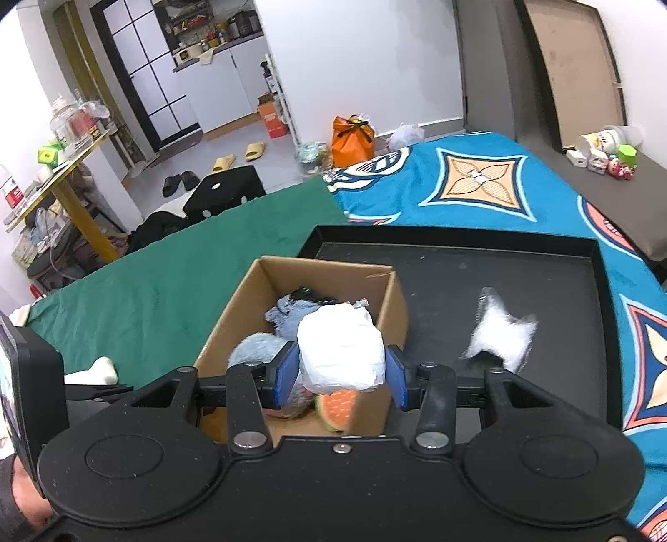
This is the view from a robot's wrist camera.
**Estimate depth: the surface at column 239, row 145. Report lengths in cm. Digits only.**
200.1

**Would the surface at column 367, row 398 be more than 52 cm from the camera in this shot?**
no

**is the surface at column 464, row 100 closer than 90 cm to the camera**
no

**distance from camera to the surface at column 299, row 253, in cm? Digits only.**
41.9

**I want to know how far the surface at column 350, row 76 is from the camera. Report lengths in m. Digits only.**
1.210

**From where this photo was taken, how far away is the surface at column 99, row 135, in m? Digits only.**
0.733

